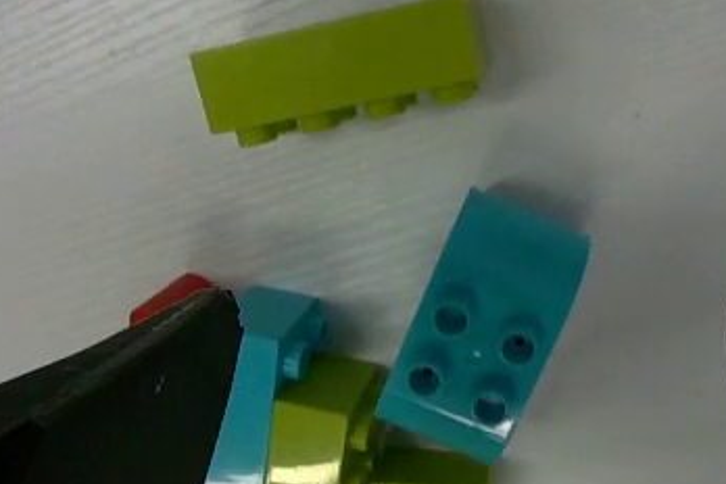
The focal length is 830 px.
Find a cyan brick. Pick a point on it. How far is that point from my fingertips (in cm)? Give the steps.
Where the fingertips would meet: pixel (479, 309), depth ≈ 14.9 cm
Cyan brick: pixel (487, 324), depth ≈ 18.5 cm
Forward = object depth - fingertip depth = 18.5 - 14.9 = 3.6 cm
Right of the fingertips ≈ 0.2 cm
Down from the fingertips ≈ 0.8 cm
Distance = sqrt(forward^2 + right^2 + down^2) = sqrt(3.6^2 + 0.2^2 + 0.8^2) = 3.7 cm
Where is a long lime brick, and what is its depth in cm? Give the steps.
Pixel: (341, 67)
Opposite edges: (203, 102), (478, 42)
Size in pixels = sqrt((478 - 203)^2 + (102 - 42)^2) = 281 px
True size ≈ 6.5 cm
Distance from the camera = focal length * true size / size in pixels = 830 * 6.5 / 281 = 19.2 cm
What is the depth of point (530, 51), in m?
0.207
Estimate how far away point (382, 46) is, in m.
0.181
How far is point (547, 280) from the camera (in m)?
0.184
